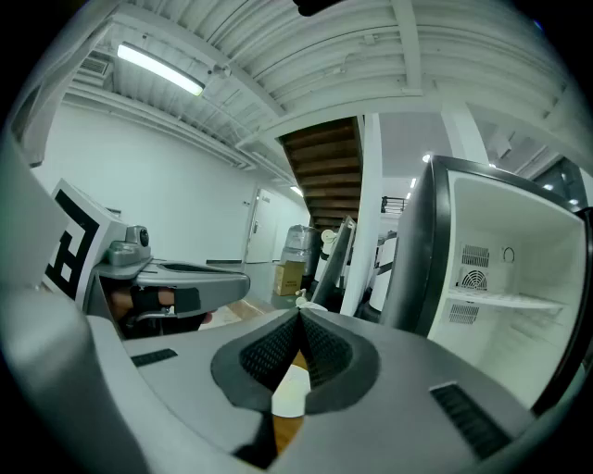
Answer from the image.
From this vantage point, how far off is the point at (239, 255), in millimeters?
3654 millimeters
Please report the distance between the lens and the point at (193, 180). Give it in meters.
2.503 meters
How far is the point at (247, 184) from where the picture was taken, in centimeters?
361.9 centimeters
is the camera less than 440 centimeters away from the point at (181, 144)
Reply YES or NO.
YES
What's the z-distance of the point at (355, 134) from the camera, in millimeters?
1870 millimeters
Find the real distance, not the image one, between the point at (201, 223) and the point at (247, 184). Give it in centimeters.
163.0 centimeters
